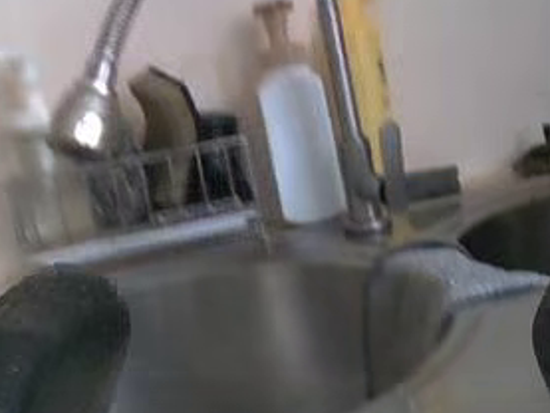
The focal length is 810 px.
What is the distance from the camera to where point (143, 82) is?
657 millimetres

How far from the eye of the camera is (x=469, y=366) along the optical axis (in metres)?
0.331

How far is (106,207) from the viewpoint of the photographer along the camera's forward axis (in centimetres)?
67.3

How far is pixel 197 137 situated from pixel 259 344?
0.175m

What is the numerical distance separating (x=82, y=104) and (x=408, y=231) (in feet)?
0.921

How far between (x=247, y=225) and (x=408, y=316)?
0.233 meters

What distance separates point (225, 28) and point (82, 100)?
0.286 metres

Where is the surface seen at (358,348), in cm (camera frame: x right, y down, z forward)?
(5.8, 9.9, 56.4)

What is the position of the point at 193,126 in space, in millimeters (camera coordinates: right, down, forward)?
(-65, -64, 651)

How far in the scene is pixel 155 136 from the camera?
66.2cm

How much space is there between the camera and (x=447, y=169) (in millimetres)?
750

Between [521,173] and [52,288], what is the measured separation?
72.1 cm

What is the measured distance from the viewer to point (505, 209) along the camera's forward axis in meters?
0.659

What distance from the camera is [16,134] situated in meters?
0.661

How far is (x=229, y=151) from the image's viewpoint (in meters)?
0.685

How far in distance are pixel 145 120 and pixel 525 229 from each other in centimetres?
32.5

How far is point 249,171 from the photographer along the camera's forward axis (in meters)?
0.688

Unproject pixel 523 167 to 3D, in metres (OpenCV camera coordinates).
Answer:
(0.235, -0.037, 0.764)
